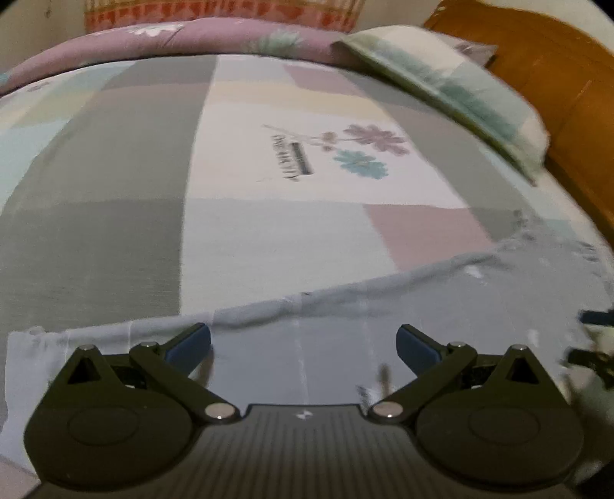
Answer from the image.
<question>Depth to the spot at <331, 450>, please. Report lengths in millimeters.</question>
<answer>48 mm</answer>
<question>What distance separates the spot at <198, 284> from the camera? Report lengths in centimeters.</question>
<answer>18.8 cm</answer>
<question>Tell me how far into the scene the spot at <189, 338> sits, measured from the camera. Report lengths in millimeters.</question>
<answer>114 mm</answer>
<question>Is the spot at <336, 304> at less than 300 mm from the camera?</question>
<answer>Yes</answer>
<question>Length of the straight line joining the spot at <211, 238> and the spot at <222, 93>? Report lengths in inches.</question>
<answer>13.6 in</answer>
